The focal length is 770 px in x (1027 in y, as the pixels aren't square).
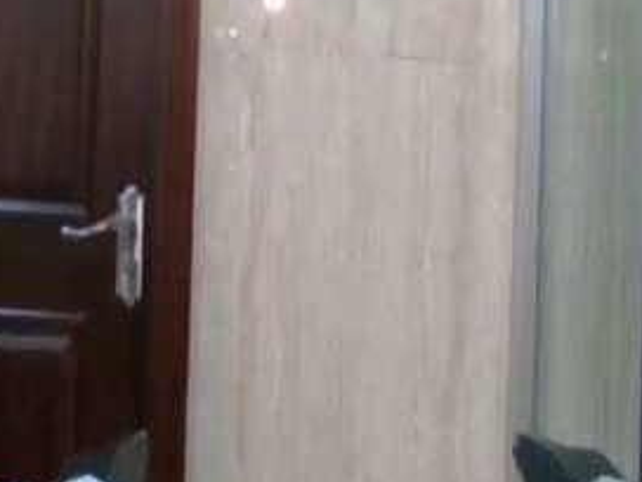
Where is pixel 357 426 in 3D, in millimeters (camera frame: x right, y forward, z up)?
(56, 1207, -215)

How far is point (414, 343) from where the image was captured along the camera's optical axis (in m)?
1.212

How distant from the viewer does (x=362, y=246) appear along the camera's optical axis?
1.208 m

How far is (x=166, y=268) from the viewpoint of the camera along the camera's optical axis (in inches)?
46.09

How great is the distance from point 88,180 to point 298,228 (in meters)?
0.372

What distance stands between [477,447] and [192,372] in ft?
1.493

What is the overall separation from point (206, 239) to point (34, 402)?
14.84 inches

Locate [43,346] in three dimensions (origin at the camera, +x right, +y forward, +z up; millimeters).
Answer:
(-469, 1279, -132)

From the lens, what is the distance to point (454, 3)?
1214 millimetres

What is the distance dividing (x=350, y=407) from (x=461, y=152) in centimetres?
34.7

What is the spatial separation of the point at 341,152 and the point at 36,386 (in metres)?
0.591

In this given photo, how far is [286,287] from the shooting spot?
1201mm

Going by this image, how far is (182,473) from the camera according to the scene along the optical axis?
1189 millimetres

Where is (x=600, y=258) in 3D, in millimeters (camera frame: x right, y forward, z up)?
(408, 1137, -18)

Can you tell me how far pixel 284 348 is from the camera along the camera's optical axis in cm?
120.1

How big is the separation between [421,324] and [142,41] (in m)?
0.584

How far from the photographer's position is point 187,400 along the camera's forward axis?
1186 mm

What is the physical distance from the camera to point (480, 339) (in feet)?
3.996
